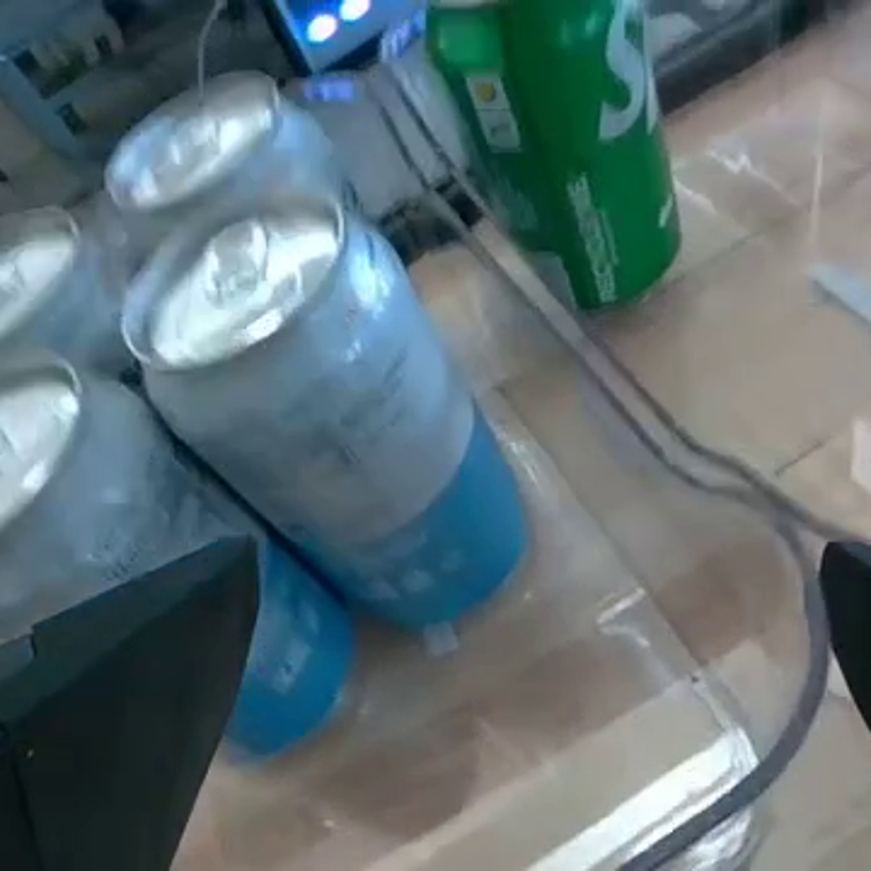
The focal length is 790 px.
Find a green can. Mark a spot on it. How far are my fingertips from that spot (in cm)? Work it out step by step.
Where the fingertips would meet: pixel (539, 580), depth: about 11.0 cm
Green can: pixel (543, 64), depth: about 22.7 cm
Forward = object depth - fingertip depth = 22.7 - 11.0 = 11.7 cm
Right of the fingertips: about 1.2 cm
Down from the fingertips: about -12.9 cm
Straight-line distance = sqrt(forward^2 + right^2 + down^2) = sqrt(11.7^2 + 1.2^2 + (-12.9)^2) = 17.5 cm
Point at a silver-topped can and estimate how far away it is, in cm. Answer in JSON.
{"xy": [301, 376], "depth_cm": 16.5}
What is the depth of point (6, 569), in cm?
15.5
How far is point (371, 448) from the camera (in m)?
0.181
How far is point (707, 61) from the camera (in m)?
0.361
